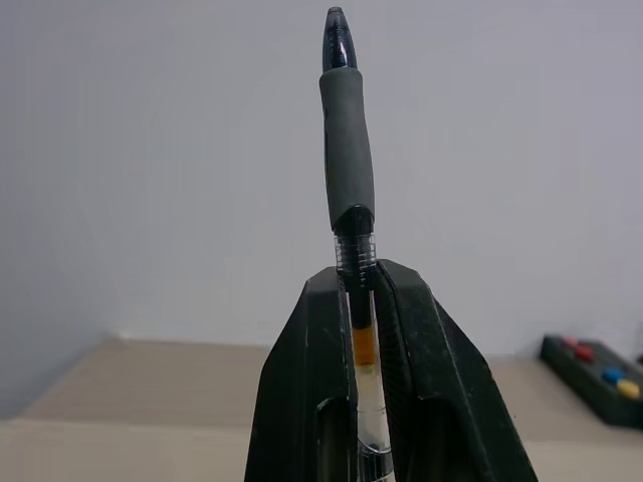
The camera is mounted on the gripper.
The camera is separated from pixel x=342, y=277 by 0.095 m.
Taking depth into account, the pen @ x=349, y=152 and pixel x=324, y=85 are 0.021 m apart.
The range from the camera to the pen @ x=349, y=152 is 0.097 m.
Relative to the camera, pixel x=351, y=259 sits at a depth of 0.095 m.
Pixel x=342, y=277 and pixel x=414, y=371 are 0.037 m apart.
